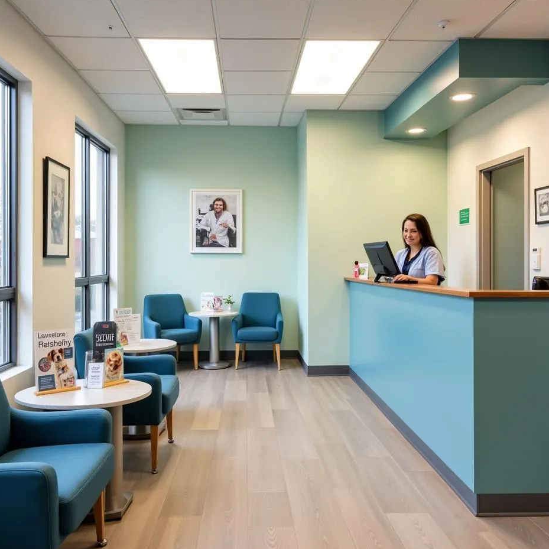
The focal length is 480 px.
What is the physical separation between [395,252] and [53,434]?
3826 mm

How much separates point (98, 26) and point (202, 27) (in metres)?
0.69

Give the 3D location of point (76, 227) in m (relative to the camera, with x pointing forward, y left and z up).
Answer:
(4.34, 1.78, 0.42)

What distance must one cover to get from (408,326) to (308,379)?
195cm

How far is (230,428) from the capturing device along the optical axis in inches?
137

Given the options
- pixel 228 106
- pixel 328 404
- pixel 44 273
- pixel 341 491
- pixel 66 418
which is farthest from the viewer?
pixel 228 106

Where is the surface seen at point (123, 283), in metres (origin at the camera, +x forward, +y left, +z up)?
(5.66, 1.77, -0.11)

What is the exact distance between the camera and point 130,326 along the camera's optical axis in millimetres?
3619

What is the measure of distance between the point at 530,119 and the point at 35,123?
11.6 ft

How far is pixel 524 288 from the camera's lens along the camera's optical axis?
415cm

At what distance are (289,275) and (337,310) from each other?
39.2 inches

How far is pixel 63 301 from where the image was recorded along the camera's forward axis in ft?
12.0

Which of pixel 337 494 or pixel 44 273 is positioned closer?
pixel 337 494

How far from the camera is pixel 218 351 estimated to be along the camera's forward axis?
5.53 m

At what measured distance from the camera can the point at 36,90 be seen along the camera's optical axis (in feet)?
10.5

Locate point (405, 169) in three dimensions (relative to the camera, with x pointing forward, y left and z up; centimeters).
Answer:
(511, -138, 111)

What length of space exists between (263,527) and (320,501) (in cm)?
37

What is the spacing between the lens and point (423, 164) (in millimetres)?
5120

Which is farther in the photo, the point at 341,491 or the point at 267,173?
the point at 267,173

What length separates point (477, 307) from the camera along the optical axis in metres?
2.26

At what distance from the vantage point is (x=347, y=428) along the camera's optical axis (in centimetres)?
347

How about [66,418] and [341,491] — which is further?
[341,491]

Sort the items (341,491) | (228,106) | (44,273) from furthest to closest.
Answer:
(228,106) → (44,273) → (341,491)
